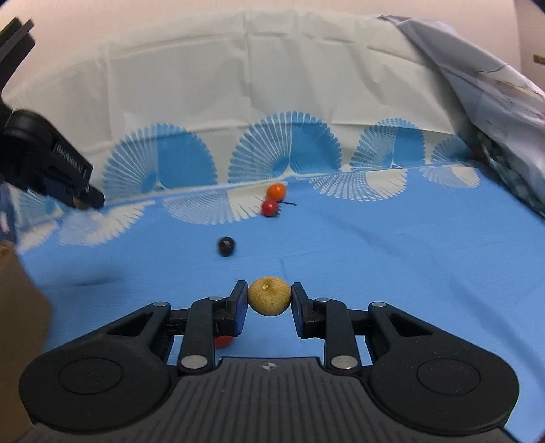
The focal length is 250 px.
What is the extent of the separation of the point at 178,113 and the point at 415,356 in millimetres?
568

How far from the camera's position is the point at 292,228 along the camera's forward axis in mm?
422

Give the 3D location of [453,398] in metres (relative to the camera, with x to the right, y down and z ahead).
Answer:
(0.040, 0.037, 0.035)

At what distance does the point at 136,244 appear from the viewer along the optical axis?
0.410m

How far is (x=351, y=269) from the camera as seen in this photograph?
333mm

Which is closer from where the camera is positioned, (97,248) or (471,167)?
(97,248)

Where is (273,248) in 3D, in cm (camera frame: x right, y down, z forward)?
(0.5, 2.9, 38.4)

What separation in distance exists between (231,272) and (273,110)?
1.225 feet

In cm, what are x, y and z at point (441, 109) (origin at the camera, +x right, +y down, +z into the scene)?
(51.4, -35.7, 57.6)

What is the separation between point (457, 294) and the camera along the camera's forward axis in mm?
264

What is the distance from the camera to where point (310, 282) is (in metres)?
0.320

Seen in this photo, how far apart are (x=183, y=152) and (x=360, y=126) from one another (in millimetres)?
425

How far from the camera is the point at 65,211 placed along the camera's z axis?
491 millimetres

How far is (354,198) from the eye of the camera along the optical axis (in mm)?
490

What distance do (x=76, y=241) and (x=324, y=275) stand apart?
49.5 centimetres

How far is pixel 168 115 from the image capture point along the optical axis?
0.482 metres

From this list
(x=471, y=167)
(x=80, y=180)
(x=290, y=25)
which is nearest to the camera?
(x=80, y=180)

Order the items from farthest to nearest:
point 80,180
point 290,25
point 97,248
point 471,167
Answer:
point 471,167 → point 290,25 → point 97,248 → point 80,180

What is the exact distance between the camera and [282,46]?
1.551ft

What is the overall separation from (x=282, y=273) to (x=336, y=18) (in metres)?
0.620

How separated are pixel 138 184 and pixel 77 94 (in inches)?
11.29

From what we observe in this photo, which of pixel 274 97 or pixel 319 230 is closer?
pixel 319 230
